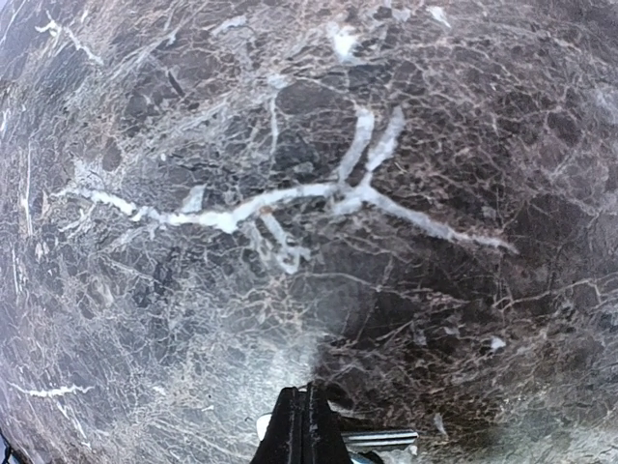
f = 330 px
Question: how far away is pixel [426, 97] from pixel [371, 235]
Answer in cm. Leave out the unit.
Answer: 4.2

Question: Estimate the depth separation of pixel [242, 327] relative to pixel [466, 230]. Answer in cm. Leave out the unit.
Answer: 3.0

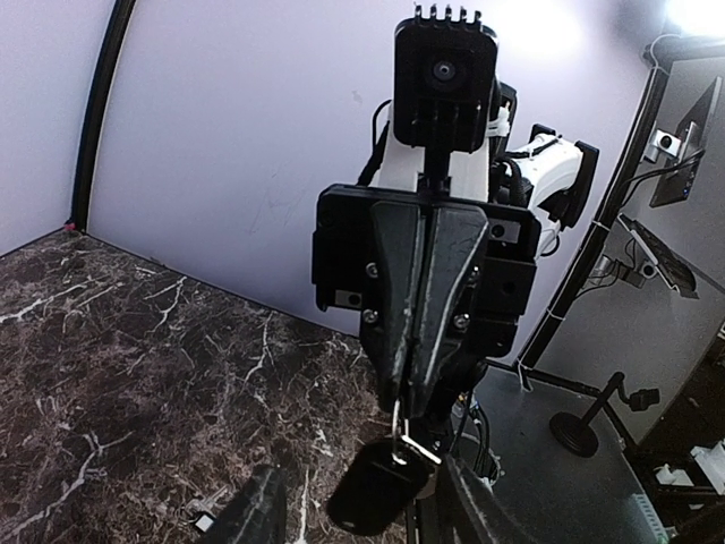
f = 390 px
Question: how far away is pixel [590, 435] from pixel [186, 529]
Answer in cm. Leave out the unit.
Answer: 68.9

Question: Estimate the depth separation of pixel [210, 219] relative to pixel [177, 322]. Answer in cm. Leave out the unit.
Answer: 16.6

